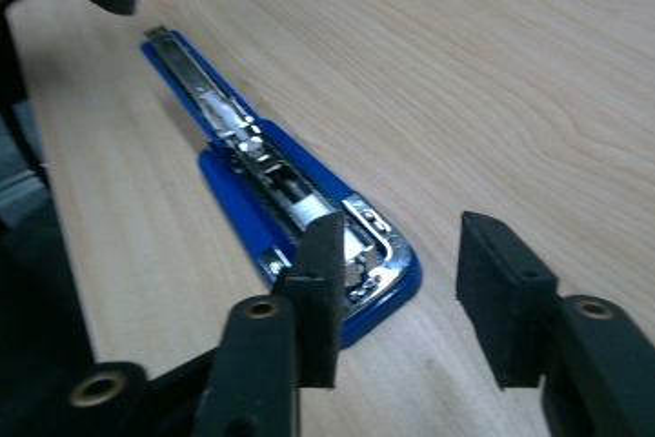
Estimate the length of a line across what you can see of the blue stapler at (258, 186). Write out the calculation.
Actual span: about 5.3 cm
Opposite edges: (229, 220), (297, 144)
Span in pixels = sqrt((297 - 229)^2 + (220 - 144)^2) = 102 px
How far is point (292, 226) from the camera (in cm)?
16.1
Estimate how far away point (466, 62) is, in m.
0.25
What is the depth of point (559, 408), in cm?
6.6
